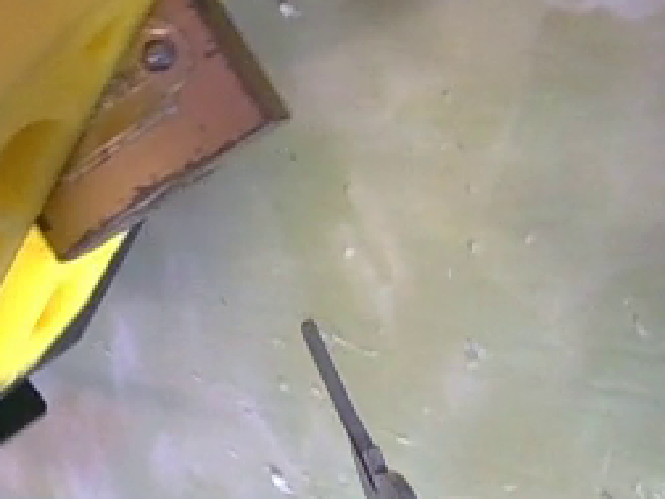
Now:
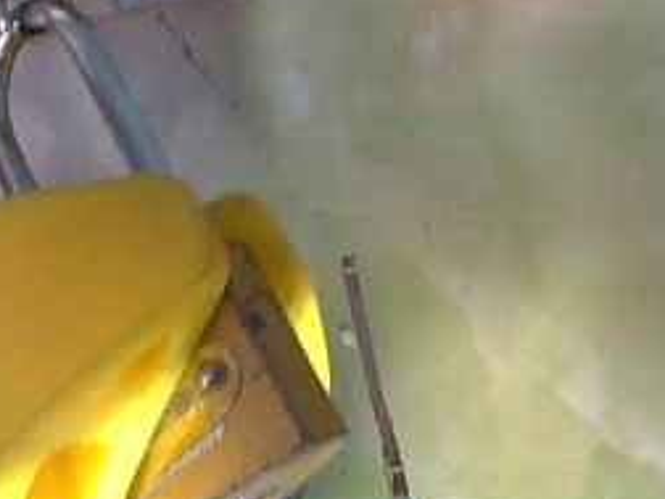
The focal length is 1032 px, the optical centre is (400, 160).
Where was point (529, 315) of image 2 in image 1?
out of view
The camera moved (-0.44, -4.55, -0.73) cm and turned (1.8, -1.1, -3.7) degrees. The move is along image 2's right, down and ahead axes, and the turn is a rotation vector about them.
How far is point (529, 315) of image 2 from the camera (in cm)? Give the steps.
Match in image 1: out of view, so can't triangulate
Depth ~ 13.0 cm
